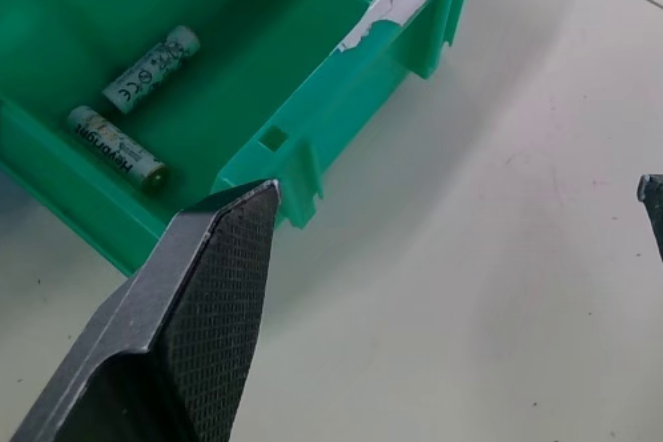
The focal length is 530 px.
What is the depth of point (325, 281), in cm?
21.3
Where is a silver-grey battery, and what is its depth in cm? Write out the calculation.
Location: (92, 129)
Opposite edges: (70, 114), (164, 186)
Size in the image = √((164 - 70)² + (186 - 114)²) = 118 px
Physical size ≈ 5.2 cm
Depth = focal length × physical size / size in the image = 530 × 5.2 / 118 = 23.4 cm
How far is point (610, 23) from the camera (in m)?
0.284
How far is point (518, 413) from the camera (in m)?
0.196
